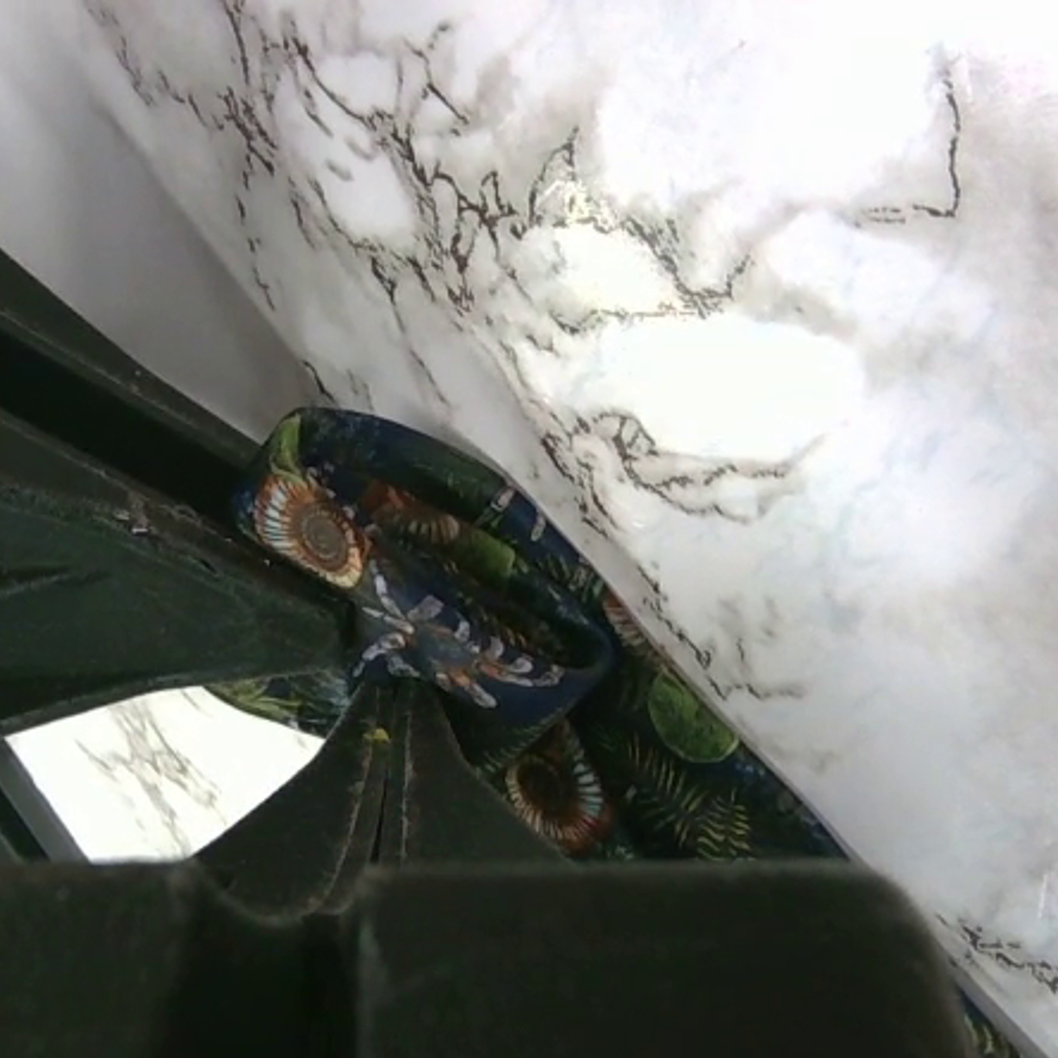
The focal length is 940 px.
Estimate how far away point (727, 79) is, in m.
0.11
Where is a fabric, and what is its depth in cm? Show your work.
Position in the image: (577, 720)
Opposite edges: (244, 532), (766, 765)
Apparent size = √((766 − 244)² + (765 − 532)²) = 572 px
Real size ≈ 8.4 cm
Depth = focal length × real size ÷ apparent size = 940 × 8.4 ÷ 572 = 13.8 cm
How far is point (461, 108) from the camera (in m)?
0.13
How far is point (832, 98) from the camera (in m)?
0.11
